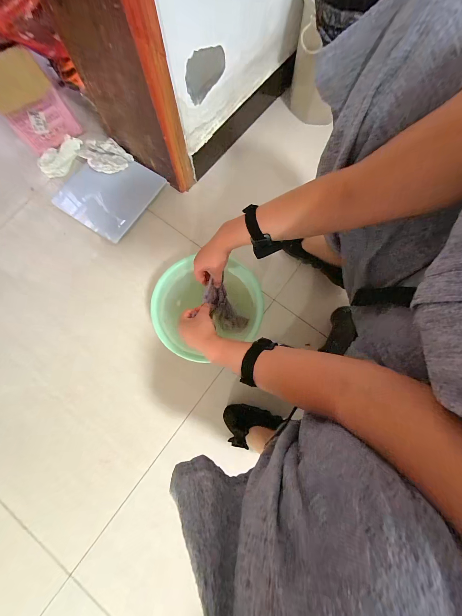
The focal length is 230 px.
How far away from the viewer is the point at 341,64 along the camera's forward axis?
0.33 m

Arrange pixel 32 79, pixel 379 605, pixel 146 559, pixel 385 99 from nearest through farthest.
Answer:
pixel 379 605
pixel 385 99
pixel 146 559
pixel 32 79

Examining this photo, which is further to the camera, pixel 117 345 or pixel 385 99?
pixel 117 345

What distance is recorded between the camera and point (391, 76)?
258 millimetres

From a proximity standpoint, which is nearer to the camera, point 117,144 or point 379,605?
point 379,605

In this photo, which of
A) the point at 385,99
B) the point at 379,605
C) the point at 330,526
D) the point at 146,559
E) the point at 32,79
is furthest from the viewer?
the point at 32,79

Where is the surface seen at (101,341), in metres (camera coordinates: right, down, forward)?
(-0.361, 0.094, 0.653)

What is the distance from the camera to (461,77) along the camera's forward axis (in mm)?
225

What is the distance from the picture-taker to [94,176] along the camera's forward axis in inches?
27.91

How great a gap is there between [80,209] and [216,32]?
737 mm

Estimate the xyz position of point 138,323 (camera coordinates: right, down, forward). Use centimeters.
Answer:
(-25.7, 4.2, 65.3)

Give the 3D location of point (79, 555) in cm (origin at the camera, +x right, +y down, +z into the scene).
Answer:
(-33.3, 54.6, 51.5)

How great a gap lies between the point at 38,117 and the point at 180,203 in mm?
449

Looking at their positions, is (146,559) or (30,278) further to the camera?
(30,278)

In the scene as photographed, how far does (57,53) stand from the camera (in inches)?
22.81

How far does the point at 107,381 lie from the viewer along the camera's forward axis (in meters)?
0.63

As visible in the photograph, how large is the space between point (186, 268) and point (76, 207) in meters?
0.43

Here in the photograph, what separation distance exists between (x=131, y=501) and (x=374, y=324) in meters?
0.64

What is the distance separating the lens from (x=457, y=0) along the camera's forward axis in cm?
20.9

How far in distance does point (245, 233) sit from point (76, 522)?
29.28 inches

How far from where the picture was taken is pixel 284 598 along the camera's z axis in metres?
0.14

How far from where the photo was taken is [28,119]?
65.6 centimetres

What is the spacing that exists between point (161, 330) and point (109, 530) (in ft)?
1.51
